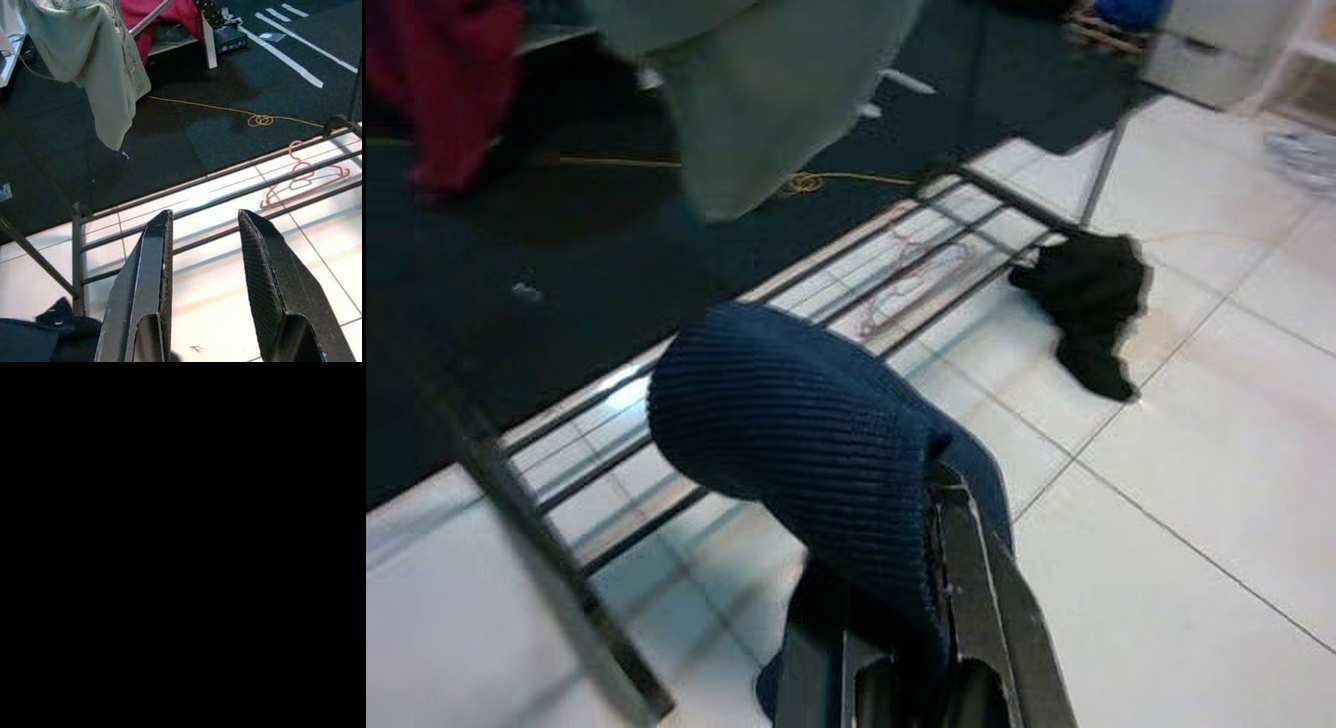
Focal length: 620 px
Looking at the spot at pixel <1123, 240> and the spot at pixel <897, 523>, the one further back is the spot at pixel <1123, 240>.
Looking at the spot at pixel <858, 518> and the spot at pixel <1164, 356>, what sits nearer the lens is the spot at pixel <858, 518>.
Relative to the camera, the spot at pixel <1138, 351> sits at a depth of 115 centimeters.
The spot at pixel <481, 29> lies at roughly 114 centimeters from the camera.
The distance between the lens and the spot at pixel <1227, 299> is 125 centimeters.
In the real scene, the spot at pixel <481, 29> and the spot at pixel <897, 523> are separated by 144 centimeters, point to point.
